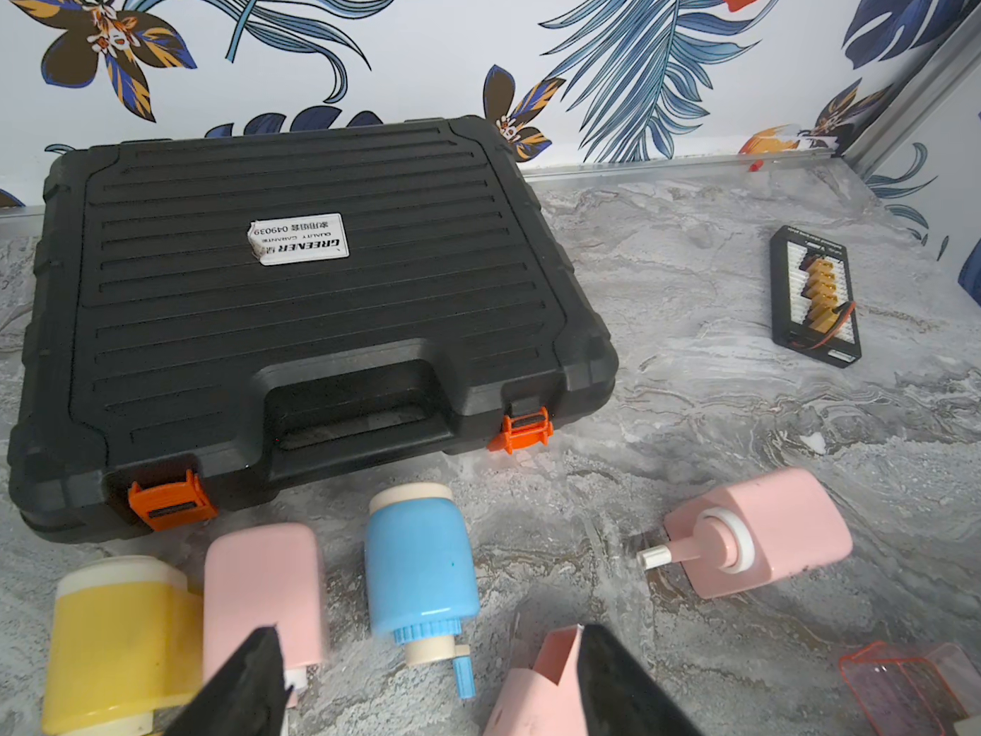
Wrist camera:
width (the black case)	35.5 cm
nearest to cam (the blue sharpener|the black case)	the blue sharpener
